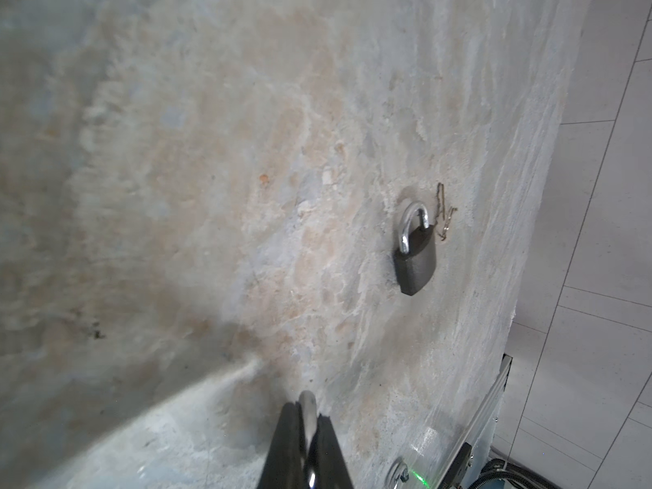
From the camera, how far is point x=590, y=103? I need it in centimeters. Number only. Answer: 42.7
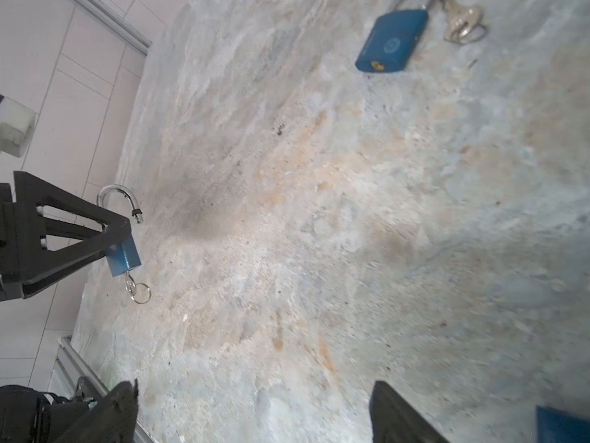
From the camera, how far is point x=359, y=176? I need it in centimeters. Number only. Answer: 21.8
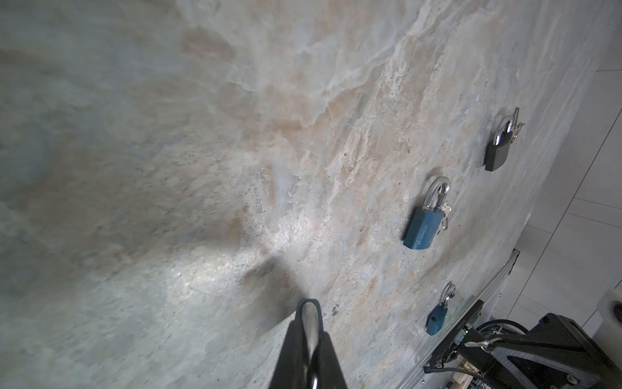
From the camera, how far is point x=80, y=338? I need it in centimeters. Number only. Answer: 8.4
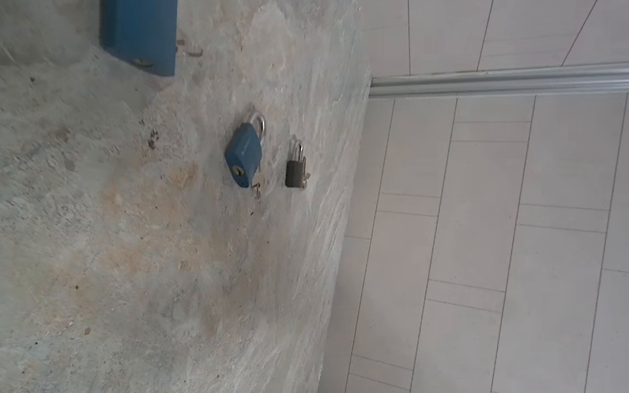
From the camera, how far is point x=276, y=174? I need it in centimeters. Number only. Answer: 40.5
